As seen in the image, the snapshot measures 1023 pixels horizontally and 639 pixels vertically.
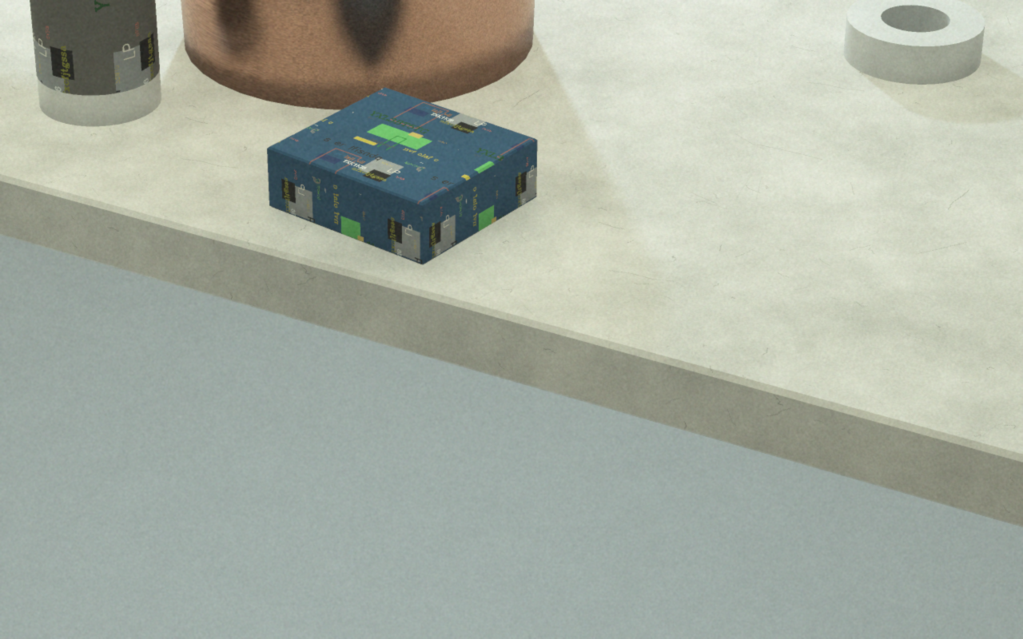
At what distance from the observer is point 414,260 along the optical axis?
3.317ft

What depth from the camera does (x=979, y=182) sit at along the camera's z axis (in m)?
1.078

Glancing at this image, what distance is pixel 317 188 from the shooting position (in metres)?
1.029

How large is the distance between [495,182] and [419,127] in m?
0.046

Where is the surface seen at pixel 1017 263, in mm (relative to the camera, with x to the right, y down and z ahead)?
(202, -22, 1015)

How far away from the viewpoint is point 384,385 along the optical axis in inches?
97.87

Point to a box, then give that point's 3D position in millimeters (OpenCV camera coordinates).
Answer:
[403,174], at (-43, -58, 1017)

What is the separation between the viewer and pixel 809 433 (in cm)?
93.2

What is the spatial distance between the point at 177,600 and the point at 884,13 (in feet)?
3.791

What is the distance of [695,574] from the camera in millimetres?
2217

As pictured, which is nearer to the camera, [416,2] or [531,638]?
[416,2]

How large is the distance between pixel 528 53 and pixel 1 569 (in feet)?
3.840

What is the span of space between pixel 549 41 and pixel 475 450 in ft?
3.978

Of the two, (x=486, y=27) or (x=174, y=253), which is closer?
(x=174, y=253)

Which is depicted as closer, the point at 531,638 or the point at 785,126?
the point at 785,126

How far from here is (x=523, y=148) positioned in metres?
1.041

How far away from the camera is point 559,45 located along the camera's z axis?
1.197 metres

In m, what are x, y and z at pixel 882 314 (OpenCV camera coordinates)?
(0.143, -0.002, 0.979)
